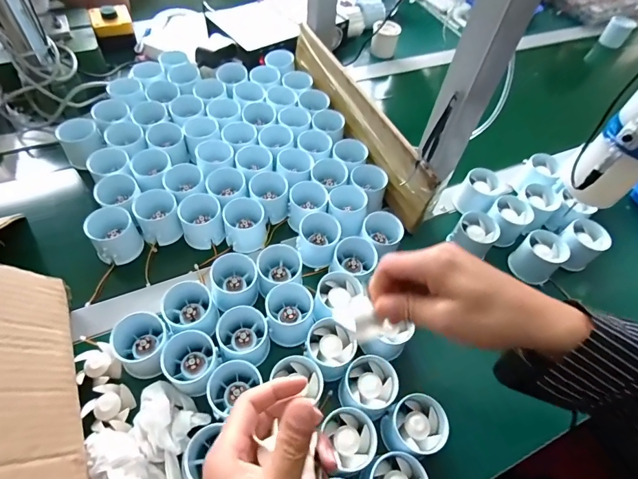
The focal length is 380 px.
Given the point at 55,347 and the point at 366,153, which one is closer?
the point at 55,347

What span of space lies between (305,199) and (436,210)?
0.203 m

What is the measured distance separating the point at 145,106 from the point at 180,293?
0.327m

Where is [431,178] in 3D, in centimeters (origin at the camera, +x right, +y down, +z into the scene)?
(13.7, -7.4, 46.9)

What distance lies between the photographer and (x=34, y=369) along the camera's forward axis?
32.2 cm

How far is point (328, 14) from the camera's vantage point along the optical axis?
0.624 m

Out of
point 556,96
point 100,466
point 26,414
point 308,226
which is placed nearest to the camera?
point 26,414

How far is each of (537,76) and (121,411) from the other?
125.4cm

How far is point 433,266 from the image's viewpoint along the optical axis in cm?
29.4

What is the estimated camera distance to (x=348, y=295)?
437mm

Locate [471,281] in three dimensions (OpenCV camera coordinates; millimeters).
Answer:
(112, 31, 284)

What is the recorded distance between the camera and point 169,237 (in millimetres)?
501

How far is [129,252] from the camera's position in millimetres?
490

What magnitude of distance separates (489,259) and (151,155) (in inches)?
19.85

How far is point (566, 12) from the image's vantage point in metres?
1.030

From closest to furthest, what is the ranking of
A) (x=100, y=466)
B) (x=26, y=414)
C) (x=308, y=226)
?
(x=26, y=414)
(x=100, y=466)
(x=308, y=226)

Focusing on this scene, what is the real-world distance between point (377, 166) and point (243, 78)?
302 millimetres

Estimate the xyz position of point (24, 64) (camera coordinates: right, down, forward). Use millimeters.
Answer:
(-436, -259, 570)

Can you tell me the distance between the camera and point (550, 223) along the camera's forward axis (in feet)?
1.898

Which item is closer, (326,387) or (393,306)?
(393,306)

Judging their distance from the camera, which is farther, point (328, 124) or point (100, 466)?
point (328, 124)

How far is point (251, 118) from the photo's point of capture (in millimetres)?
616

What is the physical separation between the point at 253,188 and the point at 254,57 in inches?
12.61
